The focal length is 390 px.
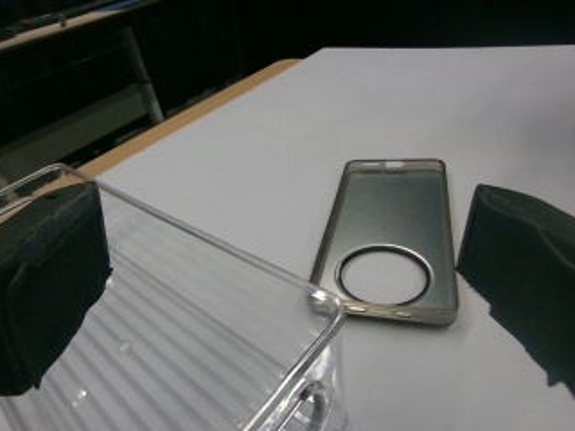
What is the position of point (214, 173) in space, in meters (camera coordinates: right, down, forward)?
(-0.073, -0.042, 0.386)

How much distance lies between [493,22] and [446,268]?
1.042 meters

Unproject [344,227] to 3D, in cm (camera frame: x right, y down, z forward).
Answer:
(4.1, 0.9, 29.0)

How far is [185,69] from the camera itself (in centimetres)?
240.0

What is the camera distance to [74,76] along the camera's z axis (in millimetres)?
1790

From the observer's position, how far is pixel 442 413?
0.583 ft

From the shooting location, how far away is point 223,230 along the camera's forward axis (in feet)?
1.010

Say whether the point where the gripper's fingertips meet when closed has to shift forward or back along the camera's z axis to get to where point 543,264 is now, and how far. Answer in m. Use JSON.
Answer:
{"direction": "back", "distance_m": 0.040}

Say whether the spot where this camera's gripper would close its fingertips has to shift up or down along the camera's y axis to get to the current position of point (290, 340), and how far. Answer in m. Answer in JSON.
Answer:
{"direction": "down", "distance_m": 0.068}

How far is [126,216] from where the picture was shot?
0.342 m

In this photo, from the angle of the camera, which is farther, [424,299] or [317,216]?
[317,216]

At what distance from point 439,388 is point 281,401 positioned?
102 millimetres

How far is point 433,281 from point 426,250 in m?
0.027

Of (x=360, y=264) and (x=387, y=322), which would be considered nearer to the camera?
(x=387, y=322)

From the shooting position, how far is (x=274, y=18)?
4.908 feet

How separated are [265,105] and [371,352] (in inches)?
15.22

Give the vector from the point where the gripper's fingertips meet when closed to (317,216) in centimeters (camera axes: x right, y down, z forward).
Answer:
(2.1, -0.1, 19.3)

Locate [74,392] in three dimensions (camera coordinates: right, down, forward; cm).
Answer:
(-11.8, 9.8, 20.5)

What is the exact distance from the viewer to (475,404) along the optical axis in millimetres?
180

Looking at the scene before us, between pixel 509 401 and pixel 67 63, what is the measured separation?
2078 mm

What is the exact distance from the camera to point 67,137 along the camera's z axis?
5.313 feet

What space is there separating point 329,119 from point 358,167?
11.5 cm

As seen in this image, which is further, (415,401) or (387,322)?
(387,322)

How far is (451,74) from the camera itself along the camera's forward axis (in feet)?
1.631

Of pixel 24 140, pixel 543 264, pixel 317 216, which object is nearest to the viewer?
pixel 543 264

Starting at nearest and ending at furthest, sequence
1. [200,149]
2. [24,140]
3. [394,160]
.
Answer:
1. [394,160]
2. [200,149]
3. [24,140]

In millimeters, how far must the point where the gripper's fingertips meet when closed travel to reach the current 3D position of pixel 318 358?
49
